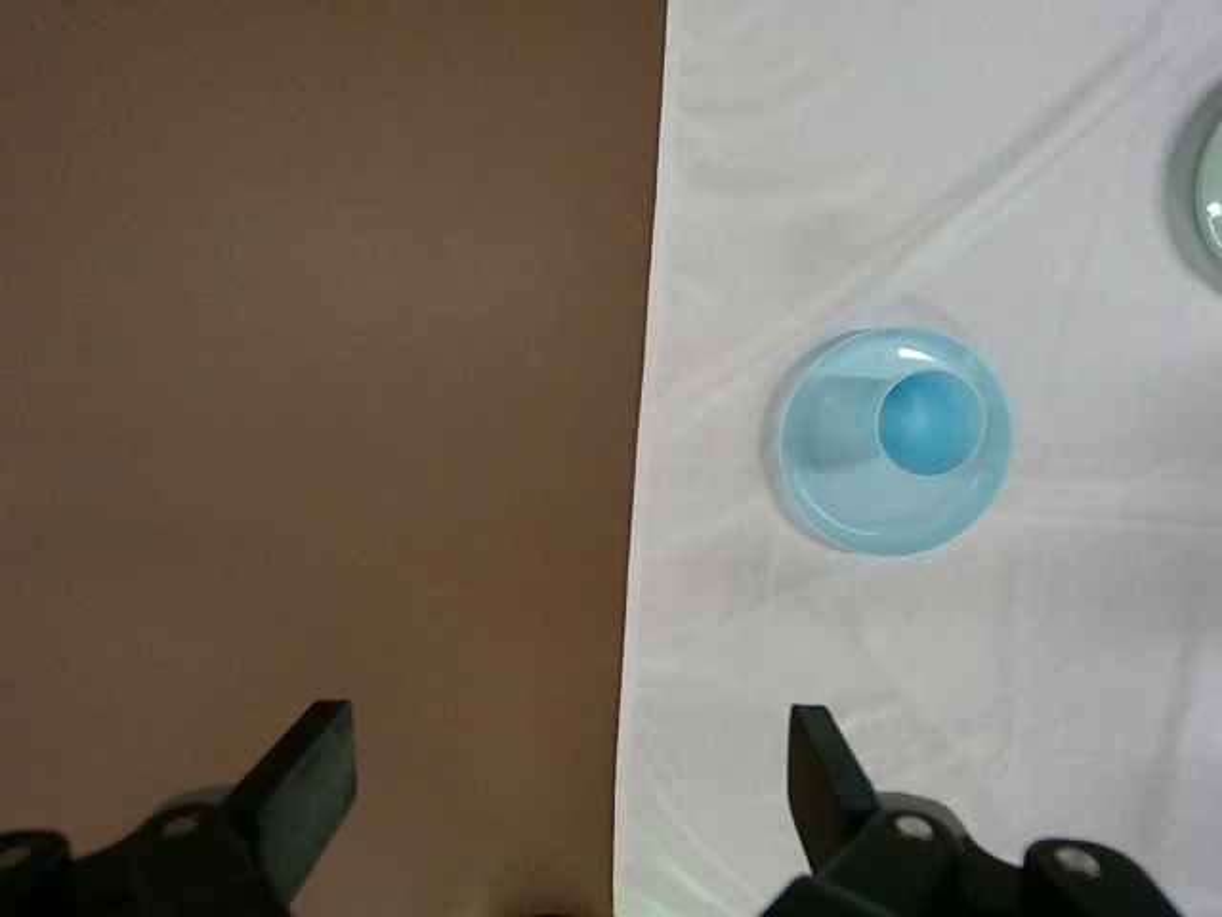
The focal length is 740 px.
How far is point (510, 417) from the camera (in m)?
0.61
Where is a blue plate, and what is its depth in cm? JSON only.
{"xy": [871, 507], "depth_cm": 60.8}
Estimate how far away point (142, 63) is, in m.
0.57
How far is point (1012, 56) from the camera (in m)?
0.56
